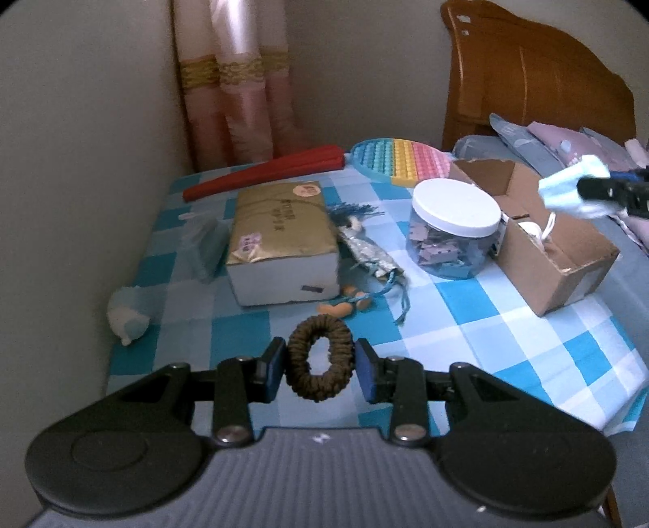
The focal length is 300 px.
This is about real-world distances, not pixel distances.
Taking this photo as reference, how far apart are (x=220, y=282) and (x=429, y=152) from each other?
0.459m

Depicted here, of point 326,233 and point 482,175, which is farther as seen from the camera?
point 482,175

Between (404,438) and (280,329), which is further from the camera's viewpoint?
(280,329)

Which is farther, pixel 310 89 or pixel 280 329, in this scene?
pixel 310 89

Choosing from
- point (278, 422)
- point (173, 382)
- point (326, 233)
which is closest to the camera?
point (173, 382)

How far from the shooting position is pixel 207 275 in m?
0.295

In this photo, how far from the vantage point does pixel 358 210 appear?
0.391 m

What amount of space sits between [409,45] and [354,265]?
1109 millimetres

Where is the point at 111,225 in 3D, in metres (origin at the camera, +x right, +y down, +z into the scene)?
(-0.227, -0.049, 0.267)

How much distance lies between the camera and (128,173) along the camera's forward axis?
1.016 feet

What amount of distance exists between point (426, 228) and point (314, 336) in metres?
0.181

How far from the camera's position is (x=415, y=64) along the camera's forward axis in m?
0.955

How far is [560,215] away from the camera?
0.307 meters

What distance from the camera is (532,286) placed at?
25.1cm

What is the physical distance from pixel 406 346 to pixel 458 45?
1158 millimetres

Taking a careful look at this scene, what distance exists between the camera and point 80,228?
20.7 centimetres

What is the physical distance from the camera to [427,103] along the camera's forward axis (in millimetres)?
1072

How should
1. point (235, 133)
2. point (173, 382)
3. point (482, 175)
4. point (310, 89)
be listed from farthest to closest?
point (310, 89) > point (235, 133) > point (482, 175) > point (173, 382)

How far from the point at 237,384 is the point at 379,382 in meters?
0.046

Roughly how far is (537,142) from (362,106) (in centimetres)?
69.5

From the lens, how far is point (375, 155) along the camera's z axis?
1.674 feet

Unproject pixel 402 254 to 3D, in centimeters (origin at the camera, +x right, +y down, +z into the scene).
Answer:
(8.9, -1.8, 32.7)

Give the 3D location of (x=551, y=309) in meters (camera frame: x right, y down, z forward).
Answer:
(0.249, 0.042, 0.257)
